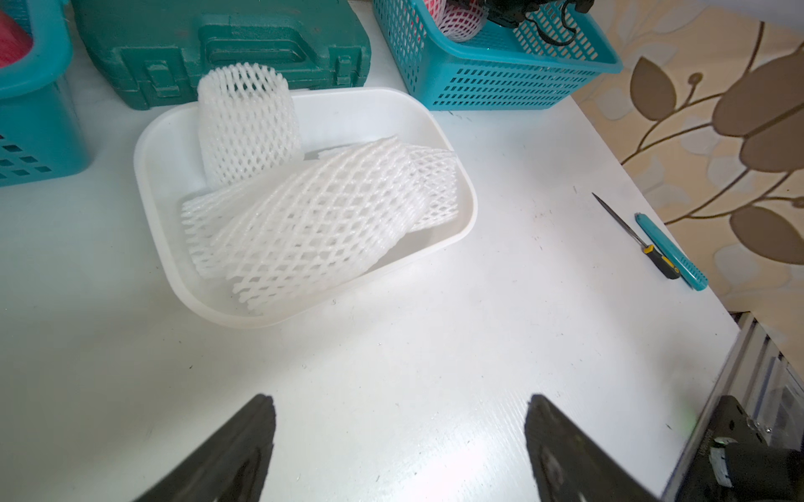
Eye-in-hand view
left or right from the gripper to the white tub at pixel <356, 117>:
Left.
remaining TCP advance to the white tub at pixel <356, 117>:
24.9 cm.
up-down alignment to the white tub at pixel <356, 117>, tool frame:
7.1 cm up.
